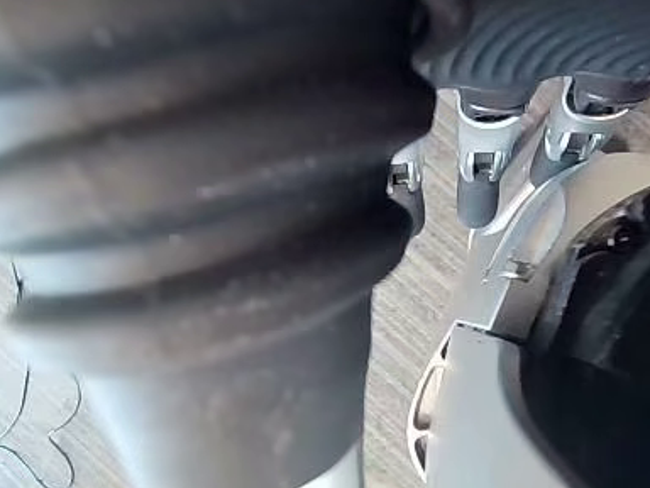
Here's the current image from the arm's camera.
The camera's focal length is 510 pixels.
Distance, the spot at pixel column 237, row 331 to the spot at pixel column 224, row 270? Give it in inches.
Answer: 0.3 in
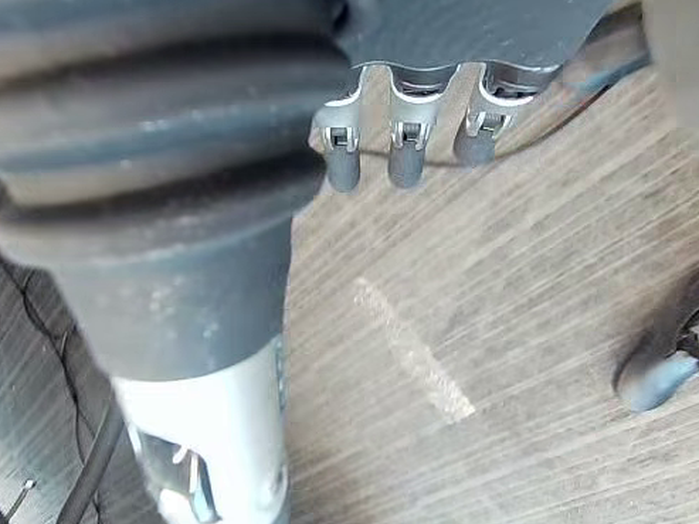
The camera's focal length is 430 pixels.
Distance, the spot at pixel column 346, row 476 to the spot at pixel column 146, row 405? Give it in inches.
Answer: 32.5 in
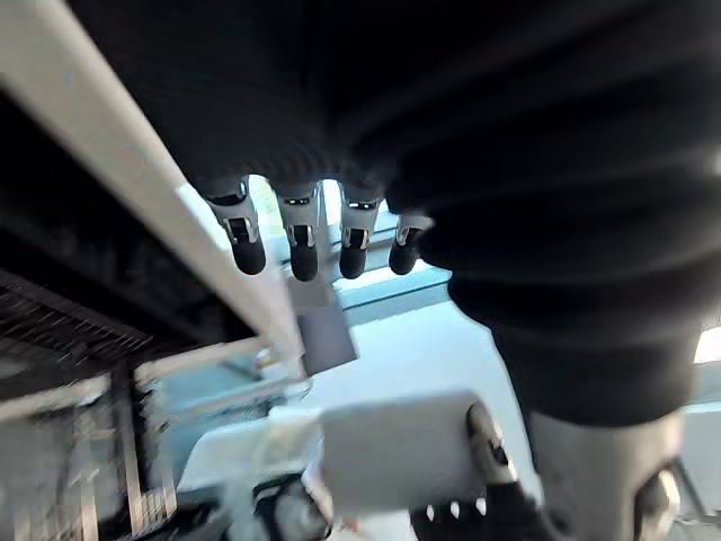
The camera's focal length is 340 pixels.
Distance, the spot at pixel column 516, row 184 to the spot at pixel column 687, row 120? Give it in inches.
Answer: 1.1 in
